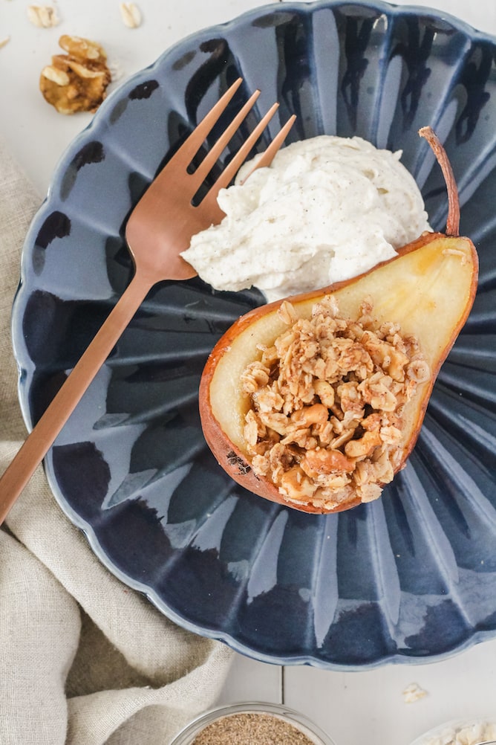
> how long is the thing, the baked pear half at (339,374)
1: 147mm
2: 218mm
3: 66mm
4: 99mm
4
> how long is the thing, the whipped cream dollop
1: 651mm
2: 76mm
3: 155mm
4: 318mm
2
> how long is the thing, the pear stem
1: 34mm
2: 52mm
1
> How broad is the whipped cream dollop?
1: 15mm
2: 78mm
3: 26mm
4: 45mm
4
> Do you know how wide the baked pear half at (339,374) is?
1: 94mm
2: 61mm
2
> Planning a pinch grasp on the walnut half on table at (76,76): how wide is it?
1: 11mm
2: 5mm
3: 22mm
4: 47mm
3
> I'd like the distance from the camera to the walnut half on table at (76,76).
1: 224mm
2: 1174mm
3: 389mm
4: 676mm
3
